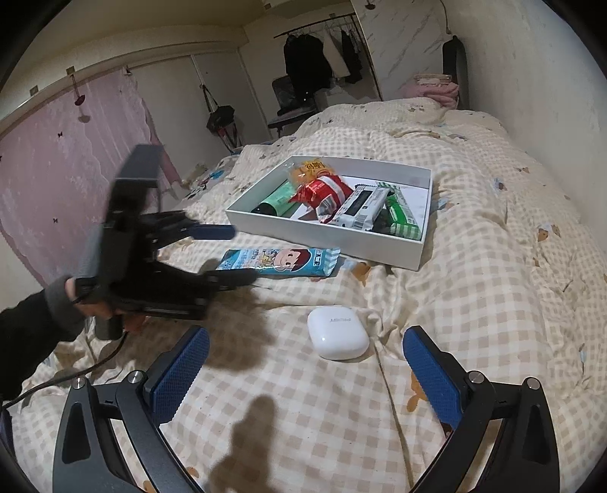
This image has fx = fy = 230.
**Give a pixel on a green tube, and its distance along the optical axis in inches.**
(277, 199), 13 in

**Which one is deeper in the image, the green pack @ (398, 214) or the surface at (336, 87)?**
The surface at (336, 87).

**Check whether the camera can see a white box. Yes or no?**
Yes.

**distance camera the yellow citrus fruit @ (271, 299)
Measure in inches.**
I can't tell, because I don't see any yellow citrus fruit.

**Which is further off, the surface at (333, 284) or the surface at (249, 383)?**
The surface at (333, 284).

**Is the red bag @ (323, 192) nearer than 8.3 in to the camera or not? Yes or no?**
No.

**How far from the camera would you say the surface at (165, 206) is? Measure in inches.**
Approx. 61 in.

